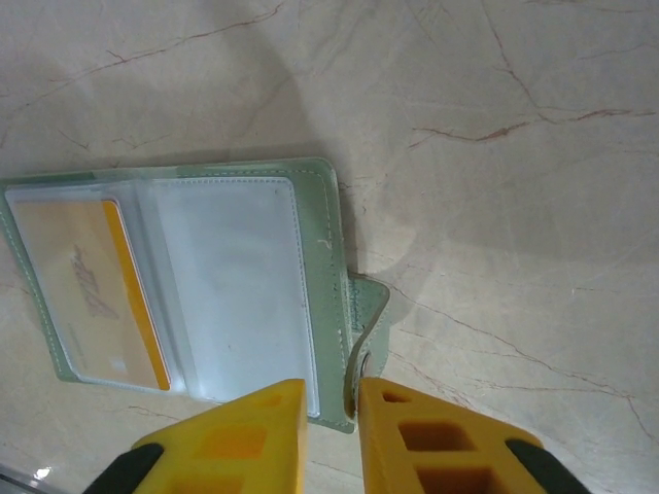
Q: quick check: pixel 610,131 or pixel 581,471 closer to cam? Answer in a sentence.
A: The nearer one is pixel 610,131.
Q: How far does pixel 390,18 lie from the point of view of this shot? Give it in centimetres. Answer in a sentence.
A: It's 10.9 cm away.
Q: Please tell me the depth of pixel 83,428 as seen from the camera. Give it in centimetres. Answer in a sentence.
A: I'd estimate 23.0 cm.
